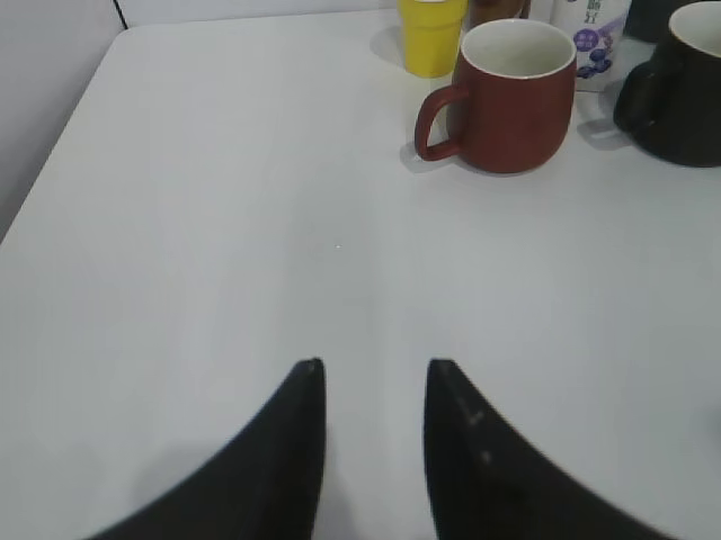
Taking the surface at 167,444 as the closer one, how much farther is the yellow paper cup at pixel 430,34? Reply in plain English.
Roughly 18.7 centimeters.

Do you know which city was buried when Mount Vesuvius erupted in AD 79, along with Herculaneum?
Pompeii was buried in that eruption.

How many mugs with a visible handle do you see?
Two mugs

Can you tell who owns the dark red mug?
No, I can't tell who owns it from the photo.

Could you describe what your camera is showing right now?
My two dark gripper fingers are over a mostly empty white table, with a dark red mug, a black mug, something yellow and a few other partly visible items at the far side.

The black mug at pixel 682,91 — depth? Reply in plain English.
Roughly 37.9 centimeters.

